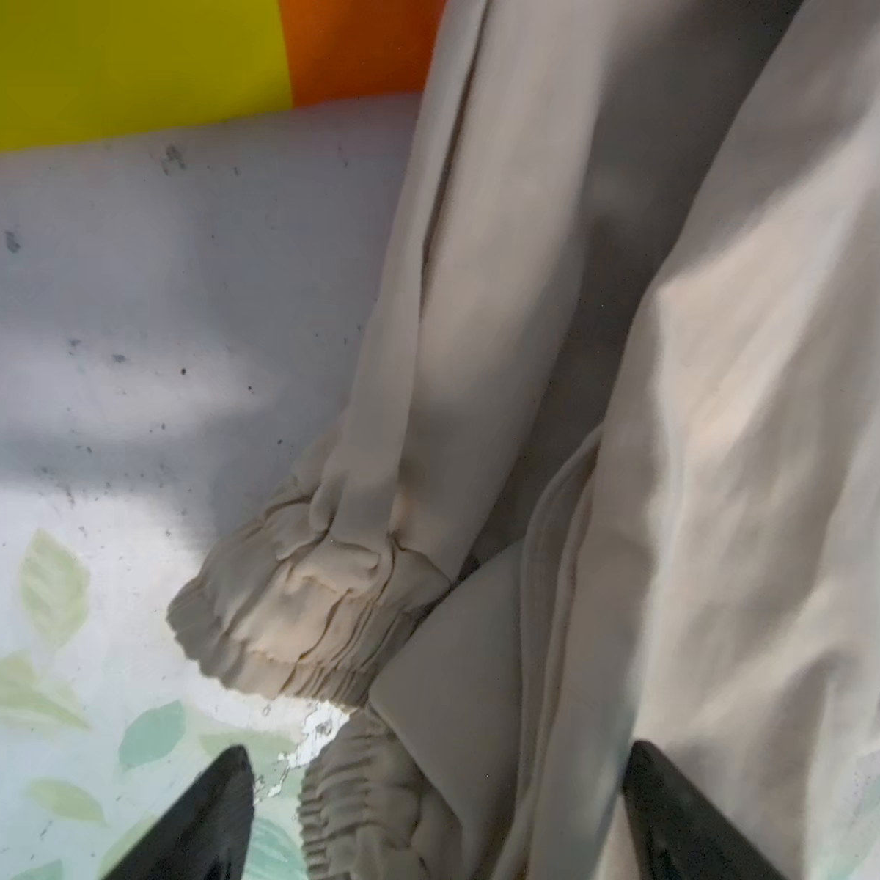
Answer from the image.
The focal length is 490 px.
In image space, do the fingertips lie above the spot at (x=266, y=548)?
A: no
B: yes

A

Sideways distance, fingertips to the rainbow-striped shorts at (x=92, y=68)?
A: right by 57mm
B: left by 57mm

B

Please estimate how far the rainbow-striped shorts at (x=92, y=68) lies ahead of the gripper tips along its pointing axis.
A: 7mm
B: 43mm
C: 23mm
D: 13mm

B

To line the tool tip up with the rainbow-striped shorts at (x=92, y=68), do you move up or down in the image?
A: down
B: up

B

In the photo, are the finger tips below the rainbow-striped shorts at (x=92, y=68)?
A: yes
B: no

A

